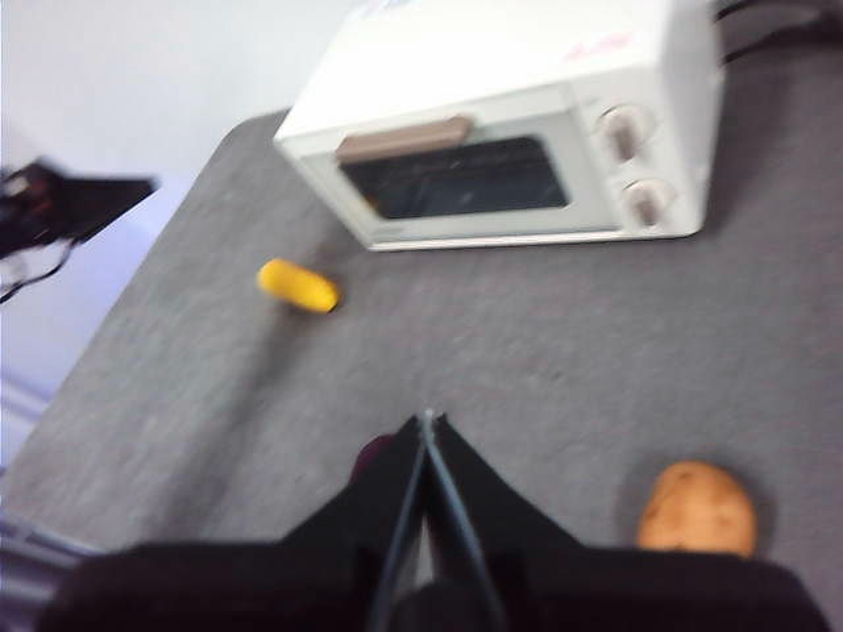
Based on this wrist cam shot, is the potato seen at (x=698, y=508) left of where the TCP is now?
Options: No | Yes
No
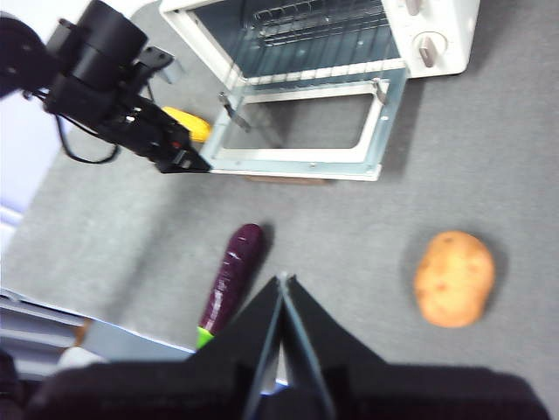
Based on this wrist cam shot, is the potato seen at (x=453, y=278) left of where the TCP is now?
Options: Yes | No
No
